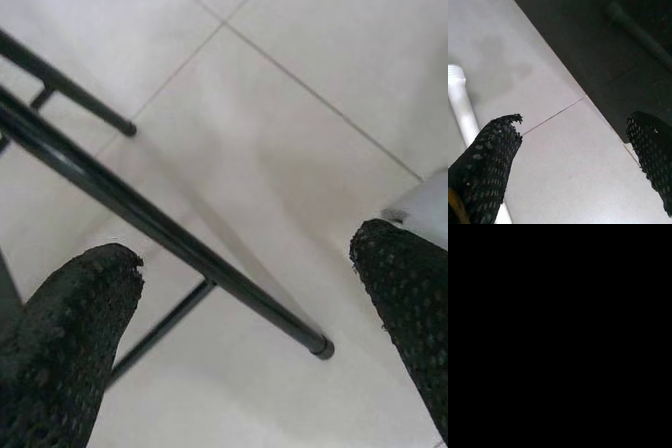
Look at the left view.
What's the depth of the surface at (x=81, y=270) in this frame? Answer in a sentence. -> The surface at (x=81, y=270) has a depth from the camera of 8.0 centimetres.
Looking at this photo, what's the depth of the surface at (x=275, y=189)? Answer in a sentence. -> The camera is separated from the surface at (x=275, y=189) by 46.7 centimetres.
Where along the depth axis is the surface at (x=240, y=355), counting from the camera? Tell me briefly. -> The depth of the surface at (x=240, y=355) is 44.5 centimetres.
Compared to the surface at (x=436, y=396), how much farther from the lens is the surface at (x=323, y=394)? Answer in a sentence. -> The depth gap between the surface at (x=436, y=396) and the farther surface at (x=323, y=394) is 33.5 centimetres.
